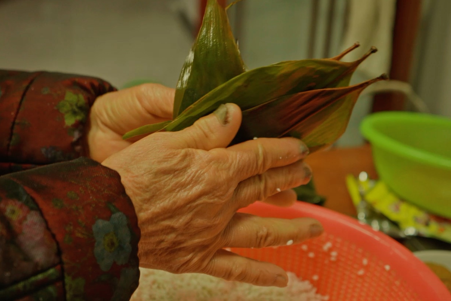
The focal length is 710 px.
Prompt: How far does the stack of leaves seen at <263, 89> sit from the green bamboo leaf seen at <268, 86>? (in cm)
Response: The real-world distance between the green bamboo leaf seen at <268, 86> and the stack of leaves seen at <263, 89> is approximately 0.5 centimetres.

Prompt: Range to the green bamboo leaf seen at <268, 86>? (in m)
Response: Measured from the camera, the green bamboo leaf seen at <268, 86> is 0.614 metres away.

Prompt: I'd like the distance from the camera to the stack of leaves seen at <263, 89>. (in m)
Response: Relative to the camera, the stack of leaves seen at <263, 89> sits at a depth of 0.616 metres.

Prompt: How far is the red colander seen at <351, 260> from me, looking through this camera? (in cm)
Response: The estimated depth of the red colander seen at <351, 260> from the camera is 73.4 centimetres.

